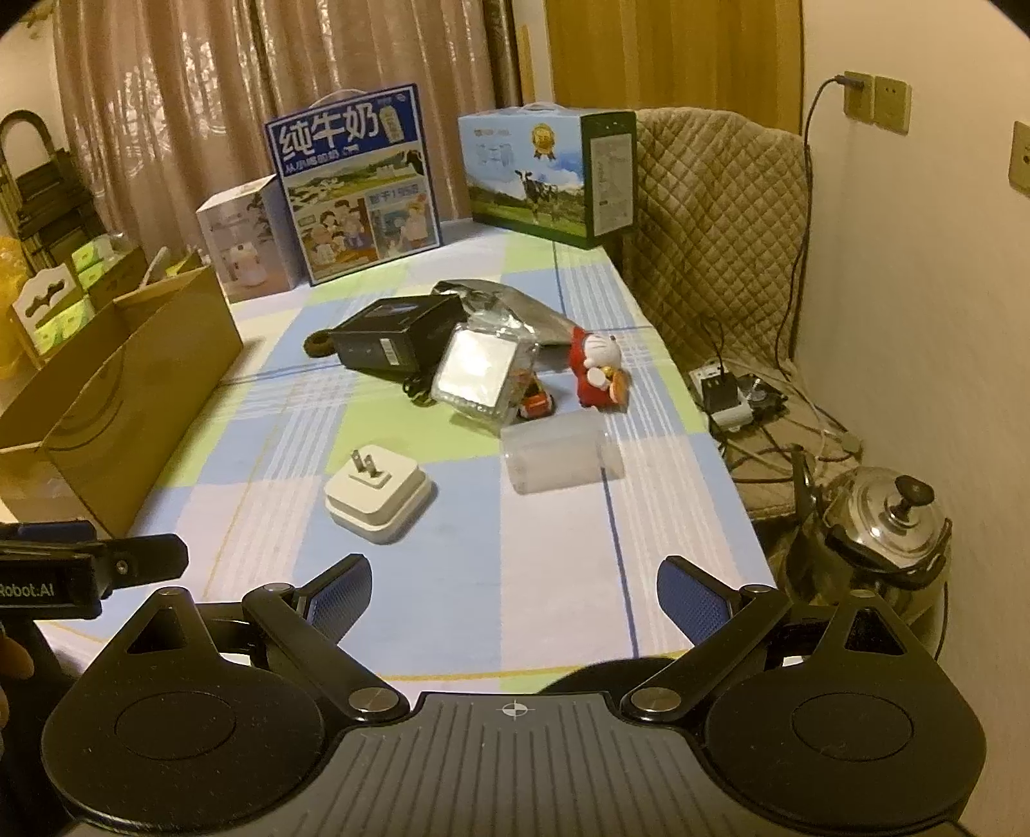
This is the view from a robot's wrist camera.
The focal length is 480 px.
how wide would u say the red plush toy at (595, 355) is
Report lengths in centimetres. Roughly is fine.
4 cm
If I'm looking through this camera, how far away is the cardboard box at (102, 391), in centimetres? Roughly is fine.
32 cm
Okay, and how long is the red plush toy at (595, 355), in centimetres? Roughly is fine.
6 cm
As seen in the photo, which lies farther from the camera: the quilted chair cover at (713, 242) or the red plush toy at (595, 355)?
The quilted chair cover
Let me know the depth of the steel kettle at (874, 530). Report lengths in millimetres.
445 mm
